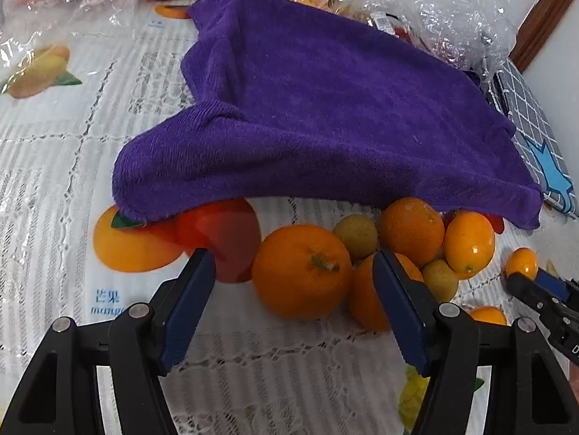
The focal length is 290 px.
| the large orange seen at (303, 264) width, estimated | 1.6 inches |
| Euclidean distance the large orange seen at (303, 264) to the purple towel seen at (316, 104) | 5.6 inches |
